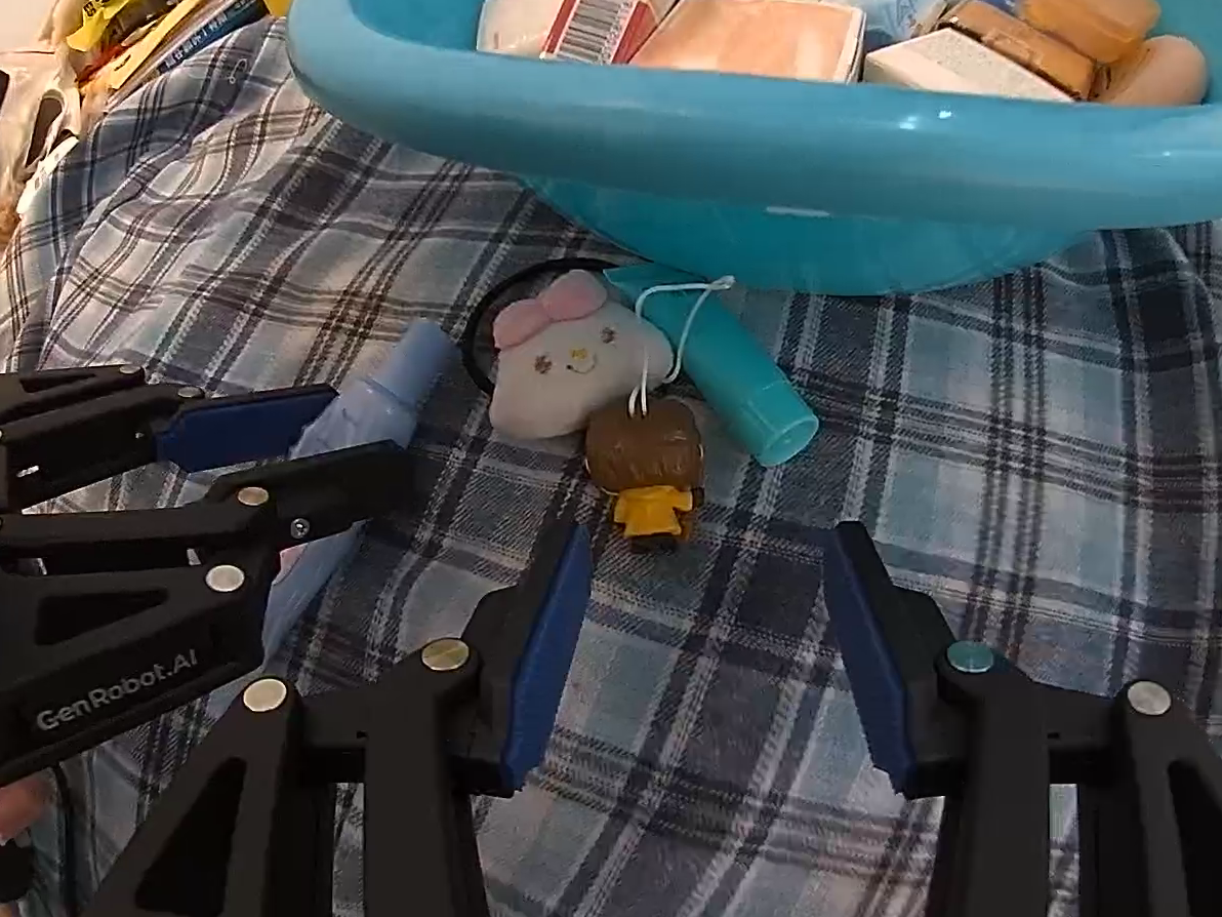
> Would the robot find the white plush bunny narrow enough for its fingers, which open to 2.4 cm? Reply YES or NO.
NO
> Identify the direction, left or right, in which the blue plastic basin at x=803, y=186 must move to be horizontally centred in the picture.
Left
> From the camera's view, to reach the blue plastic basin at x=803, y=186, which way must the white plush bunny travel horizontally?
Right
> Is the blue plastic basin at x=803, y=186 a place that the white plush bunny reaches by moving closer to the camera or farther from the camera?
Closer
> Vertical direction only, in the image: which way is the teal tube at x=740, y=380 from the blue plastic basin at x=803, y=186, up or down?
Down
